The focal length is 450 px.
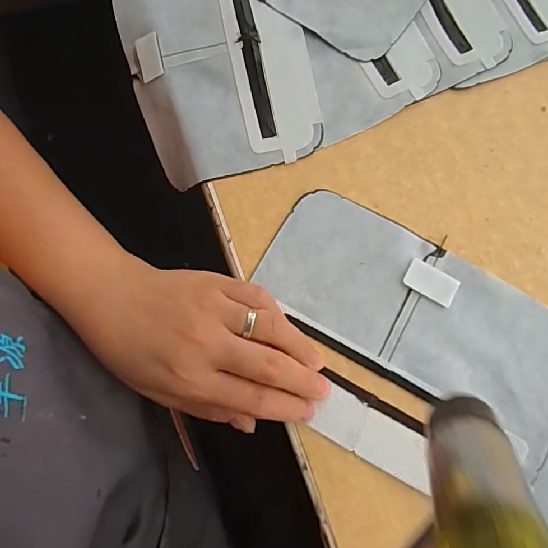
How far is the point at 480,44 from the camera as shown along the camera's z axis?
0.946 feet

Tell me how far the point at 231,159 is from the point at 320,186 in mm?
62

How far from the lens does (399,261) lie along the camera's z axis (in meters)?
0.277

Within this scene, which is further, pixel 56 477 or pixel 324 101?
pixel 324 101

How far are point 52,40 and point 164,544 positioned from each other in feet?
4.371

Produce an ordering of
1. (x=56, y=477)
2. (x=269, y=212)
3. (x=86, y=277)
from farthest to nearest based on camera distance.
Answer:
(x=269, y=212), (x=86, y=277), (x=56, y=477)

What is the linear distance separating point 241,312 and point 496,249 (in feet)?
0.555

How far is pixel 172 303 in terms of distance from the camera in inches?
10.06

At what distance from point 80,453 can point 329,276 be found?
157 mm

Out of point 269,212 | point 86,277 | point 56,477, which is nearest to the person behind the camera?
point 56,477

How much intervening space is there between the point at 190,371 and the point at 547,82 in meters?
0.305

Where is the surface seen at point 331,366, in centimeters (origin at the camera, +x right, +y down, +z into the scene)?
(3.7, 5.3, 27.7)

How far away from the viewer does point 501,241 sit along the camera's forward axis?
28.0 centimetres

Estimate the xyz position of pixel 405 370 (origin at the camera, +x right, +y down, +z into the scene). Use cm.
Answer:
(8.1, 5.6, 27.2)

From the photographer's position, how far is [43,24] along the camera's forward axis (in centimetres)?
118.0

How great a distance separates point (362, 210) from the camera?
0.285 meters

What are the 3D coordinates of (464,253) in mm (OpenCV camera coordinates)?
(126, -15, 281)

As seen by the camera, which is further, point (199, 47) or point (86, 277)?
point (199, 47)

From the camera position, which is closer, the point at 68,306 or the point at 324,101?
the point at 68,306

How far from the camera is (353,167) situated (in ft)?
0.949

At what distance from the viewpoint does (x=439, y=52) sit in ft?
0.958

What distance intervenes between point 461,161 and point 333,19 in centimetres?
13.5

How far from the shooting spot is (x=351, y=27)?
292 millimetres
